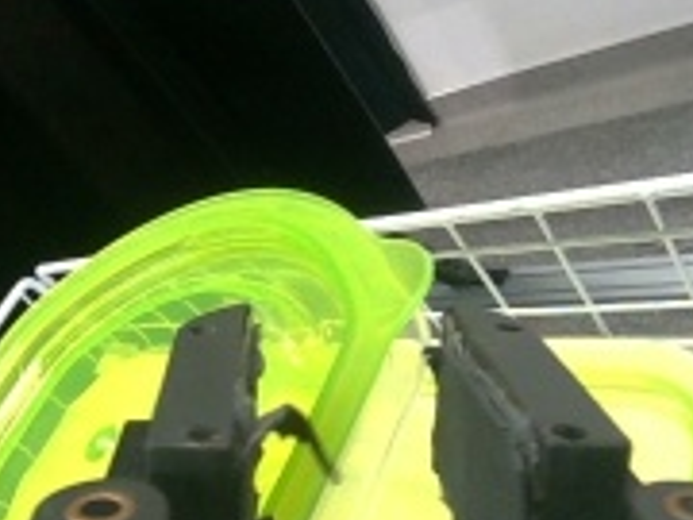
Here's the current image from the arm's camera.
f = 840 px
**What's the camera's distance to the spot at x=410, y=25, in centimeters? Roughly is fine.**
approximately 182 centimeters

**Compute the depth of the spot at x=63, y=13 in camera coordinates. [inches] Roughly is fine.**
approximately 52 inches

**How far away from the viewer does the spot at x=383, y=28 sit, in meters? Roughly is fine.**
approximately 1.78 meters

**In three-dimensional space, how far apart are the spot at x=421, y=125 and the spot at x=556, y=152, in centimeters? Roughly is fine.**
approximately 40 centimeters

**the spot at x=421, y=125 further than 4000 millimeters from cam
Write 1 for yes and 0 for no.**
0

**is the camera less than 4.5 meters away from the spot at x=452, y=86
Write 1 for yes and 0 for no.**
1

